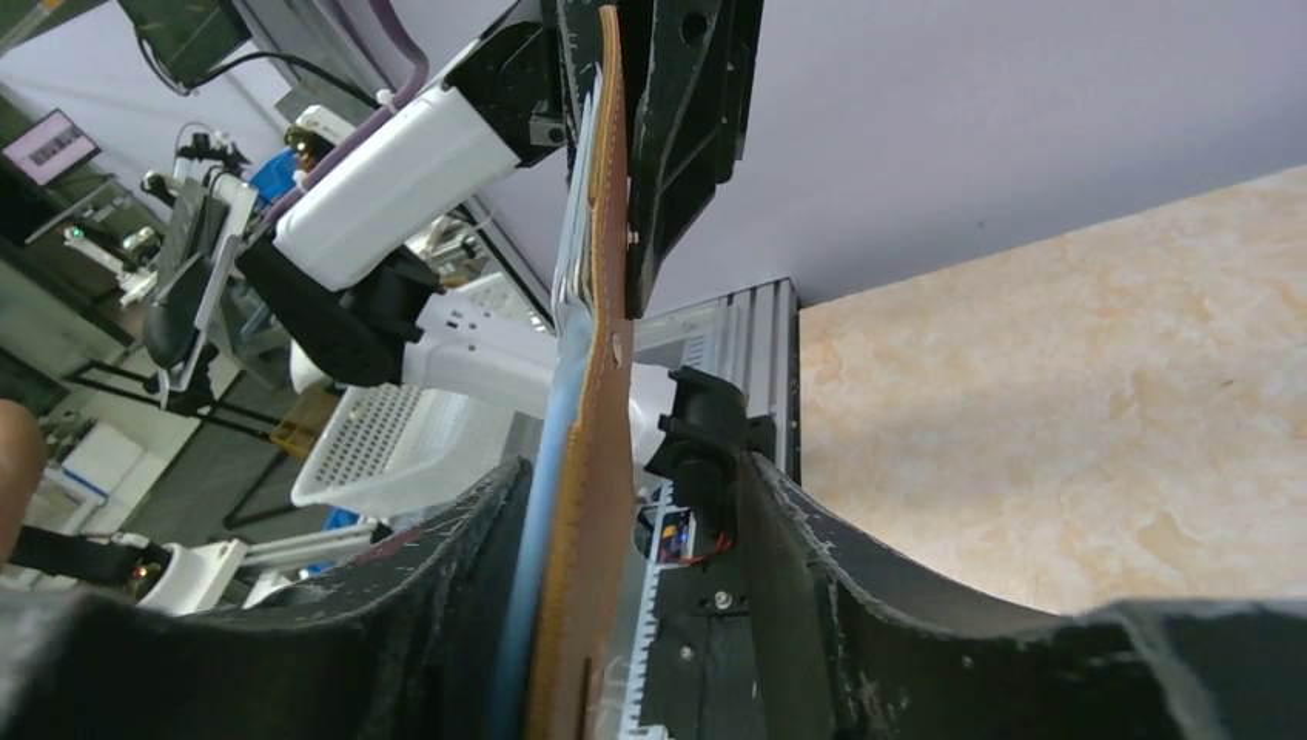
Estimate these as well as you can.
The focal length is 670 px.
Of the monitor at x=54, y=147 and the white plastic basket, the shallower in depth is the white plastic basket.
